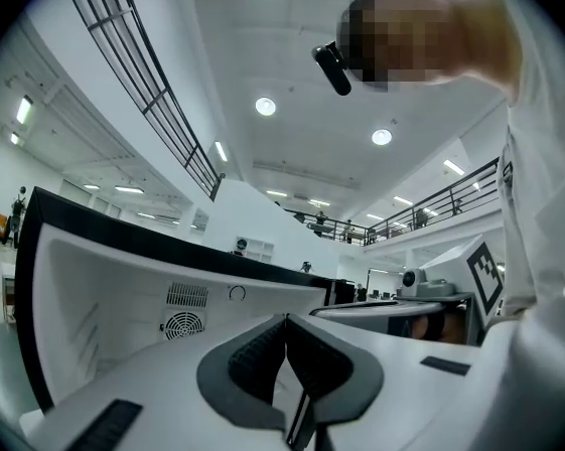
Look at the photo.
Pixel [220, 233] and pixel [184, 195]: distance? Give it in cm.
128.3 centimeters
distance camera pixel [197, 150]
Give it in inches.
About 132.1 inches from the camera.
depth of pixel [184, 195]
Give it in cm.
Looks like 310.0 centimeters.
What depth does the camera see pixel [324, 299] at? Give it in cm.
I'd say 26.6 centimeters.
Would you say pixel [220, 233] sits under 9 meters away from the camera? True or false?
True
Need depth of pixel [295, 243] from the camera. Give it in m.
Pixel [295, 243] sits about 4.231 meters away.
